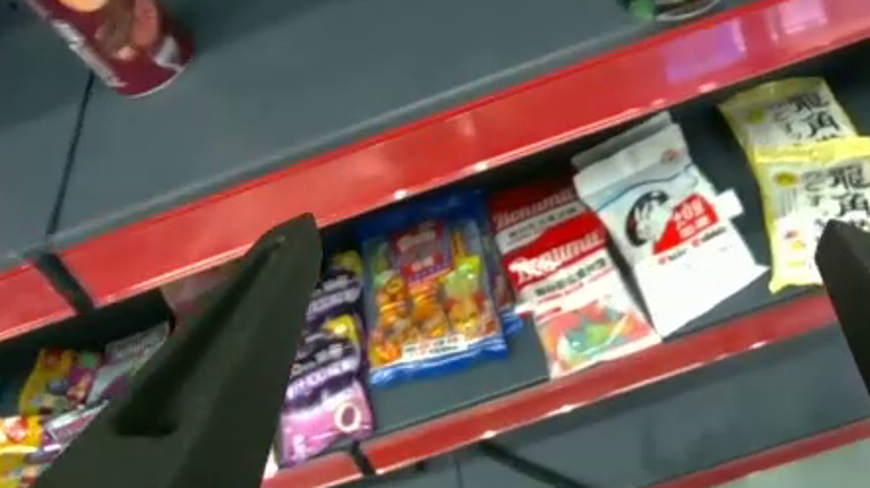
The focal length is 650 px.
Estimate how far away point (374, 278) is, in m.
0.791
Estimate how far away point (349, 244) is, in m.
0.856
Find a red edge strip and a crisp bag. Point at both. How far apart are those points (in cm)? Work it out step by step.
Red edge strip: at (865, 0), depth ≈ 36.1 cm
Crisp bag: at (646, 187), depth ≈ 74.6 cm
Gap across the image ≈ 7.4 cm
Depth gap = 74.6 − 36.1 = 38.5 cm
Total distance = √(gap across the image² + depth gap²) = √(7.4² + 38.5²) = 39.2 cm
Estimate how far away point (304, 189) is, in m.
0.378
